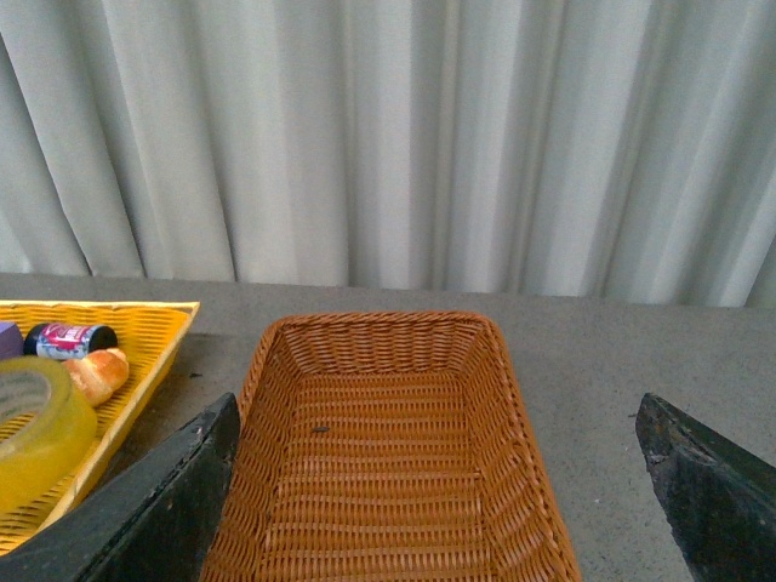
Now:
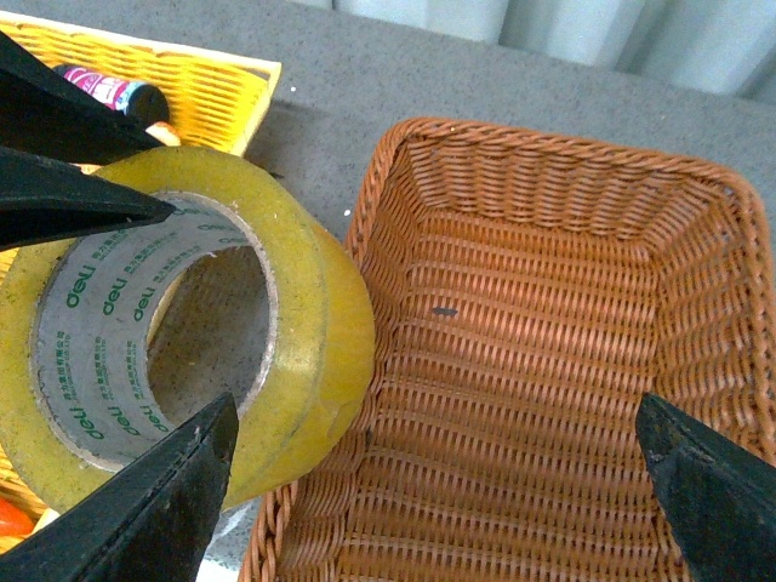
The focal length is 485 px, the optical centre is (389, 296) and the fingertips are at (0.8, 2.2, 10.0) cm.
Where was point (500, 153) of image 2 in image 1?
[343, 328]
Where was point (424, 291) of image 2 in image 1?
[305, 421]
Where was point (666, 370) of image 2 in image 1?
[474, 435]
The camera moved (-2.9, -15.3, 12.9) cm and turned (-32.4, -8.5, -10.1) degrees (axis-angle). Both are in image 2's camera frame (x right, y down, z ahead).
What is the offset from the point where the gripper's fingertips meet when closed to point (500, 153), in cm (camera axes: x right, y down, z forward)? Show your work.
Same point in image 1: (343, 328)
Lens distortion: small
With the camera's turn undone = (343, 328) rotated by (32.4, 8.5, 10.1) degrees = (437, 29)
Parallax in y = 29 - 153 = -124 px
Pixels from centre = 29 - 296 = -267 px
Depth = (focal length × move down - pixels from centre × move ahead) / parallax = (485 × (-15.3) - (-267) × 12.9) / (-124) = (-7420.5 - (-3444.3)) / (-124) = -3976.2 / (-124) = 32.1 cm
Right of the camera = (x - centre x) × depth / focal length = (500 - 389) × 32.1 / 485 = 7.3 cm
Down from the camera = (y - centre y) × depth / focal length = (153 - 296) × 32.1 / 485 = -9.5 cm
From the fingertips = (right, down, depth) - fingertips = (7.3, -9.5, 32.1) - (0.8, 2.2, 10.0) = (6.5, -11.7, 22.1) cm
Between the fingers? no
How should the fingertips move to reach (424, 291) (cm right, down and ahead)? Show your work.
Same point in image 1: (305, 421)
Lens distortion: small
With the camera's turn undone = (305, 421) rotated by (32.4, 8.5, 10.1) degrees = (382, 129)
Parallax in y = 129 - 291 = -162 px
Pixels from centre = 129 - 296 = -167 px
Depth = (focal length × move down - pixels from centre × move ahead) / parallax = (485 × (-15.3) - (-167) × 12.9) / (-162) = (-7420.5 - (-2154.3)) / (-162) = -5266.2 / (-162) = 32.5 cm
Right of the camera = (x - centre x) × depth / focal length = (424 - 389) × 32.5 / 485 = 2.3 cm
Down from the camera = (y - centre y) × depth / focal length = (291 - 296) × 32.5 / 485 = -0.3 cm
From the fingertips = (right, down, depth) - fingertips = (2.3, -0.3, 32.5) - (0.8, 2.2, 10.0) = (1.5, -2.5, 22.5) cm
Between the fingers? no
